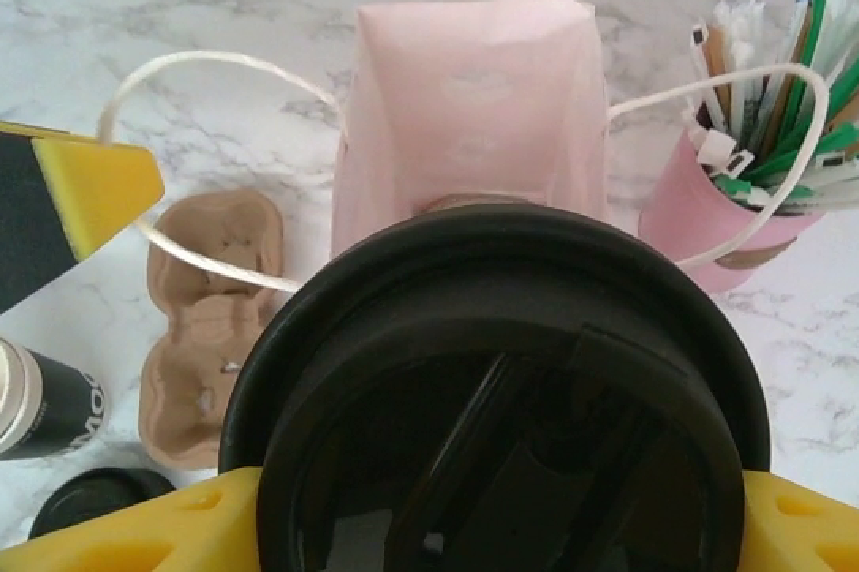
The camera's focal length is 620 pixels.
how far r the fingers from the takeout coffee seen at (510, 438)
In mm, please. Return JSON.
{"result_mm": 18}
